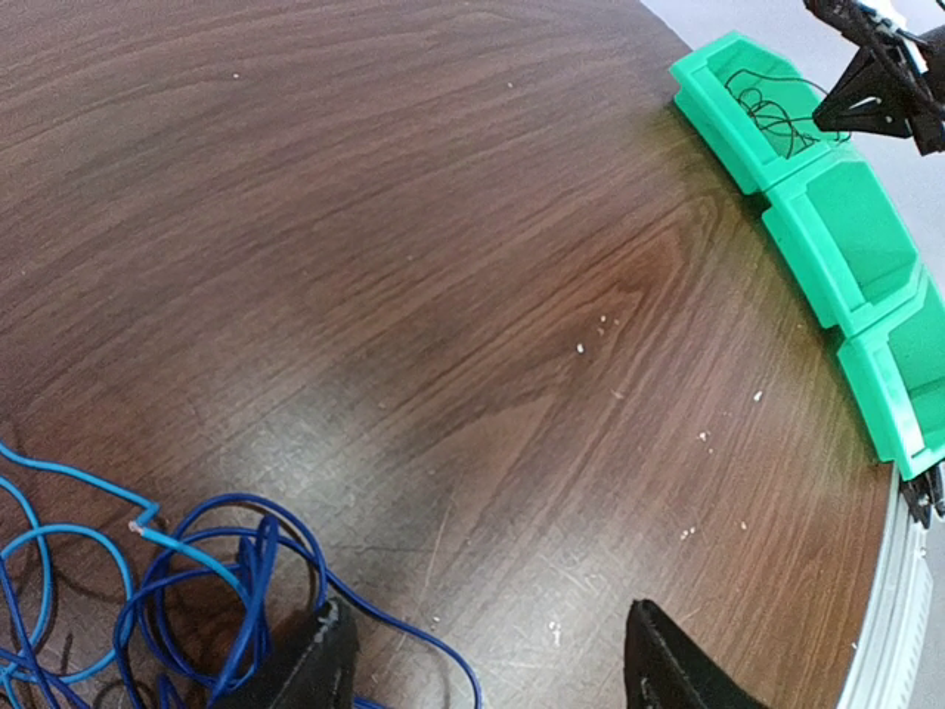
How deep is the green bin at pixel column 897, row 372 relative to the fingertips, in the gripper's pointing direction? Measure in centimeters. Round it. Number only.
Answer: 19
How much do the fingers need to go left or right to get in line with the green bin at pixel column 897, row 372? Measure in centimeters. Round it. Number only. Use signs: + is right.
Answer: 29
